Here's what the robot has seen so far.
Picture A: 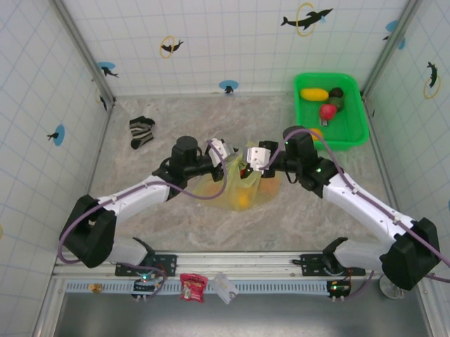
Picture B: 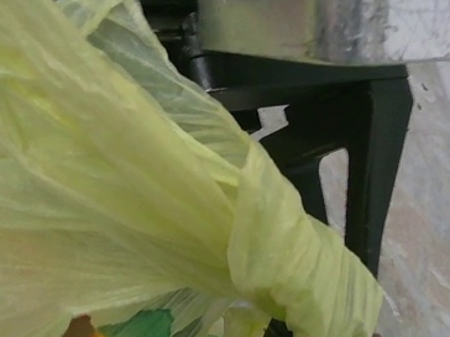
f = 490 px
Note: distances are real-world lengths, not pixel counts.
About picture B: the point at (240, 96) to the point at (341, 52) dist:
5.9 centimetres.
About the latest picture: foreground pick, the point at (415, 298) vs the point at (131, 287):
The point at (131, 287).
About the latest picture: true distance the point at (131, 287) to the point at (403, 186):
48.6 centimetres.
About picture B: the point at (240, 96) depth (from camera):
11.8 centimetres.
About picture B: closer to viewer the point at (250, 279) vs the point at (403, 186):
The point at (250, 279).
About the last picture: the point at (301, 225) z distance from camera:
7.9 centimetres.
